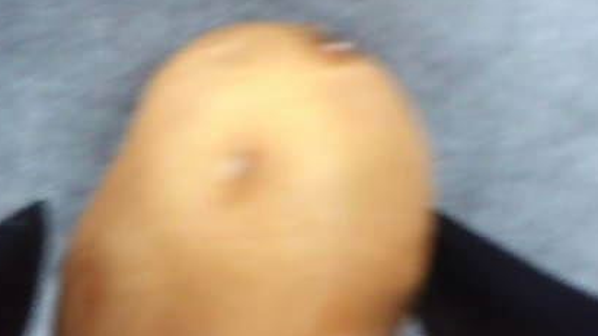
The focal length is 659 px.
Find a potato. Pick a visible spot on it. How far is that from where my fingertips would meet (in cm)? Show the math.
Where the fingertips would meet: pixel (221, 220), depth ~ 13.3 cm
Potato: pixel (247, 247), depth ~ 8.9 cm
Ahead = object depth - fingertip depth = 8.9 - 13.3 = -4.4 cm
Right of the fingertips ~ 0.4 cm
Down from the fingertips ~ -0.5 cm
Total distance = sqrt(ahead**2 + right**2 + down**2) = sqrt((-4.4)**2 + 0.4**2 + (-0.5)**2) = 4.4 cm
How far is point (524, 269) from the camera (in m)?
0.099
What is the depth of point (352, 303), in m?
0.089
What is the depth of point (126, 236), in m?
0.096
